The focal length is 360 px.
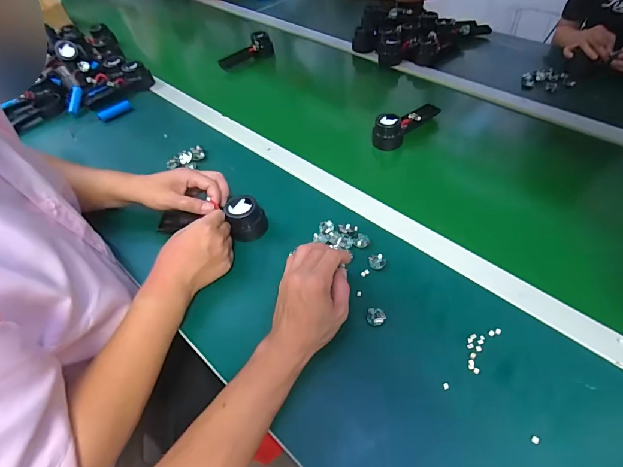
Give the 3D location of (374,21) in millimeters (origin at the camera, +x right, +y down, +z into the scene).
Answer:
(167, -553, 916)

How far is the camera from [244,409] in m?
0.363

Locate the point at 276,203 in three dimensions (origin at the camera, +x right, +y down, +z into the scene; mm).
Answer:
(-55, -49, 600)

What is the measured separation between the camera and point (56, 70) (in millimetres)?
883

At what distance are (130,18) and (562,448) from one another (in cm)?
274.0

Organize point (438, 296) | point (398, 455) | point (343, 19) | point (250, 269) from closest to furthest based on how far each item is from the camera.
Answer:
1. point (398, 455)
2. point (438, 296)
3. point (250, 269)
4. point (343, 19)

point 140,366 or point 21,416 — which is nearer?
point 21,416

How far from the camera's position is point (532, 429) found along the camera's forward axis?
0.341 m

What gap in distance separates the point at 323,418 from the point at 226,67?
85.5cm

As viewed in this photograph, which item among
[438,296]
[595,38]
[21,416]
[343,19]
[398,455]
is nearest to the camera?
[21,416]

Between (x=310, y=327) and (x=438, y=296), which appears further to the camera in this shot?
(x=438, y=296)

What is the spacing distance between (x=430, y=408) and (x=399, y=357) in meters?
0.063

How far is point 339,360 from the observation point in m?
0.414

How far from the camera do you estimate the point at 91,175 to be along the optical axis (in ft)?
1.851

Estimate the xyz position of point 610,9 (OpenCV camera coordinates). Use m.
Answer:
(0.700, -0.524, 0.761)

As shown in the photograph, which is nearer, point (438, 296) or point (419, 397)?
point (419, 397)

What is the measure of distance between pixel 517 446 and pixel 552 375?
0.295 ft

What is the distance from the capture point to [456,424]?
1.170 feet

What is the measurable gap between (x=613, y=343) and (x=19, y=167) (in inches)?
27.16

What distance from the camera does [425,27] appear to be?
2.847 ft

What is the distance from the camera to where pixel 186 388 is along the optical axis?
55.8 centimetres

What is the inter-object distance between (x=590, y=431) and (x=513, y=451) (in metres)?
0.082

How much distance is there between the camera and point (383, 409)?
1.233 ft
